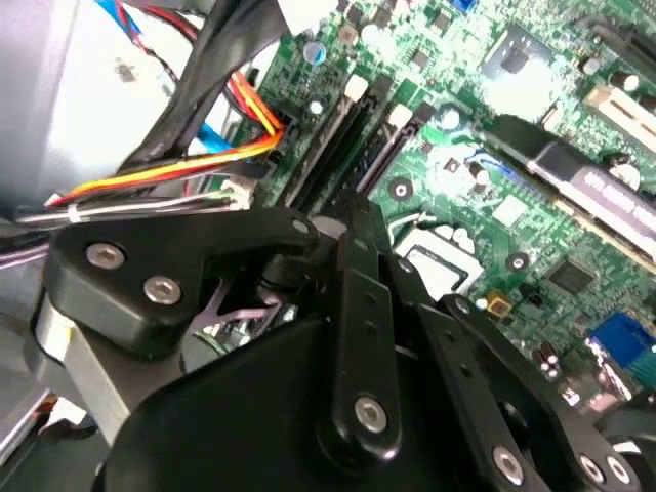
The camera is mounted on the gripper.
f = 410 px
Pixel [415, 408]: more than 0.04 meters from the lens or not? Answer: Yes.
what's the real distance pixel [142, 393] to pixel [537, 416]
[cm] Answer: roughly 8.6 centimeters
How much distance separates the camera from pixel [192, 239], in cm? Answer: 9.1 centimeters, roughly.
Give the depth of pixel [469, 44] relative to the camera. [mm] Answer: 166 millimeters, roughly.
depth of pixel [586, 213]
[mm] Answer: Its depth is about 123 millimeters.
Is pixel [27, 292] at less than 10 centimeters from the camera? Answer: No.
